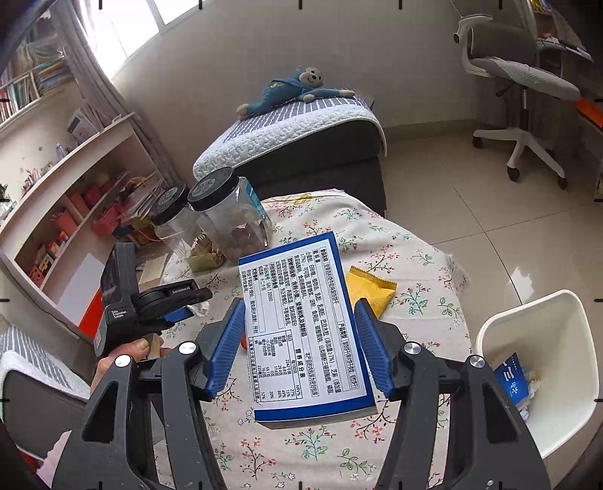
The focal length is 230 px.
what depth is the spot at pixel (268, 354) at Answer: ~10.0 cm
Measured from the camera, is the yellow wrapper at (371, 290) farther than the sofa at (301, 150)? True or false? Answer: false
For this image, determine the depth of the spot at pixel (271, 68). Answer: ~86.6 cm
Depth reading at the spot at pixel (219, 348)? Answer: ~7.9 cm
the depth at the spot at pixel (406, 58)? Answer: ~76.8 cm
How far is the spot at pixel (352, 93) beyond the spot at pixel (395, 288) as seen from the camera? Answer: ~31.7 cm
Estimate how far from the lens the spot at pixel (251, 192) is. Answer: ~39.0 cm
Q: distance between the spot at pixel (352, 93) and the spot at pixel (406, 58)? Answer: ~58.0 cm
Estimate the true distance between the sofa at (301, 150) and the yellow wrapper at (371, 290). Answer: ~41.8 cm
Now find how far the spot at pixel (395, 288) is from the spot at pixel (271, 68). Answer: ~110.6 cm
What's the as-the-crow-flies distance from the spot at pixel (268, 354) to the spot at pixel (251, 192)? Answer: ~33.1 cm
